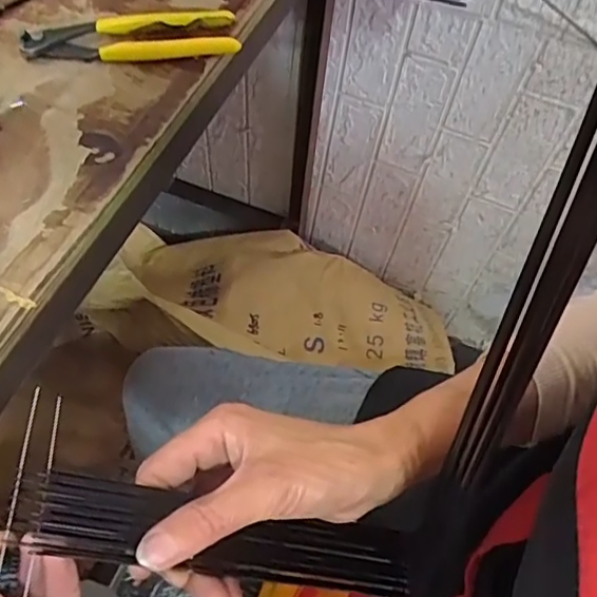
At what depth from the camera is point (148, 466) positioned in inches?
11.25

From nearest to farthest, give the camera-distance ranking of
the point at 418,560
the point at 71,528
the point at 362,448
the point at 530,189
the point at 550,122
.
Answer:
the point at 71,528 < the point at 362,448 < the point at 418,560 < the point at 550,122 < the point at 530,189

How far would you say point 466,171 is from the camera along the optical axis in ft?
2.871

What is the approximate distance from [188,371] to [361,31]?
18.50 inches

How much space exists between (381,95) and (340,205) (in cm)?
24.0

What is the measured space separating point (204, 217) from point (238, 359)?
62.6 centimetres

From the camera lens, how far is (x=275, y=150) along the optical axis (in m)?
0.969

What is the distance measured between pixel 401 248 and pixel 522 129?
12.44 inches

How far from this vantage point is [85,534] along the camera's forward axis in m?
0.255

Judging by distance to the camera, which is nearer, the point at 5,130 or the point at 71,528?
the point at 71,528

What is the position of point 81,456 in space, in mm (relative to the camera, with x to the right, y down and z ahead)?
(-358, 261, 994)

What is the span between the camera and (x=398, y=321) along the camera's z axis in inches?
39.78

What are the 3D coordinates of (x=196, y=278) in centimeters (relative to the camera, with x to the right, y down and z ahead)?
(-17.0, -3.2, 100.7)

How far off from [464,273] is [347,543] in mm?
743

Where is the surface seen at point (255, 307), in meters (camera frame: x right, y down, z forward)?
(-0.069, 0.015, 0.972)

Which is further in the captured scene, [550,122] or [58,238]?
[550,122]

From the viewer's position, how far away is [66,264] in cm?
37.4

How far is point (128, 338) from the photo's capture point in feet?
2.756

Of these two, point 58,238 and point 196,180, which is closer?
point 58,238

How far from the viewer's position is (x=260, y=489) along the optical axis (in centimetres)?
27.3

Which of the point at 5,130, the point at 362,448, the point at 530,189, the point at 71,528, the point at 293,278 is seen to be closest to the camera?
the point at 71,528

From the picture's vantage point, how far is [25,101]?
437 mm

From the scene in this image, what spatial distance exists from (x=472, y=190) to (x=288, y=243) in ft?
1.021
